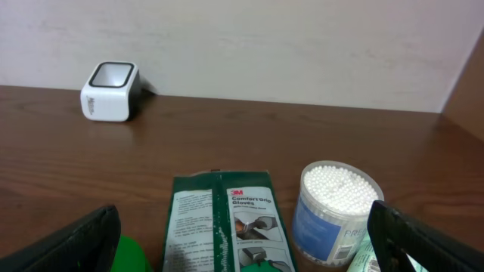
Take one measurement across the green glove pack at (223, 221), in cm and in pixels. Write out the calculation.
True size ≈ 13.3 cm
Endpoints: (168, 221), (282, 221)
Size in pixels = 282 - 168 = 114 px
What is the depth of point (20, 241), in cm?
25.5
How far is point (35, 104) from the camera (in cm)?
51.4
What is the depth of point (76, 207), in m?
0.298
